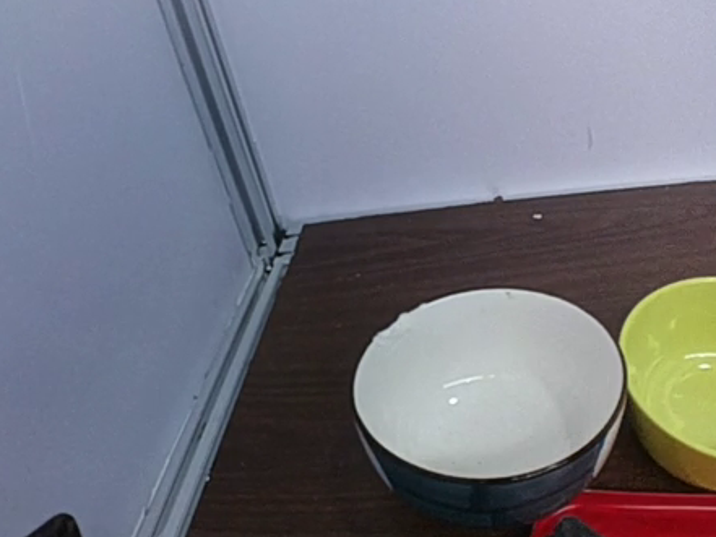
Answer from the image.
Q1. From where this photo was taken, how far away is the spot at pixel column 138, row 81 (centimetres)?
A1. 35 centimetres

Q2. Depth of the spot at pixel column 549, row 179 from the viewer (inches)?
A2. 19 inches

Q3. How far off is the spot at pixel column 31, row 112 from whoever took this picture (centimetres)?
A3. 25 centimetres

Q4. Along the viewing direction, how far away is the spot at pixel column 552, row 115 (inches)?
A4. 17 inches

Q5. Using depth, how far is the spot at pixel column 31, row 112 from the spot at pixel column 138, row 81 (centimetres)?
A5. 12 centimetres

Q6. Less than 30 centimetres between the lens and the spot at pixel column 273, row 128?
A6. no

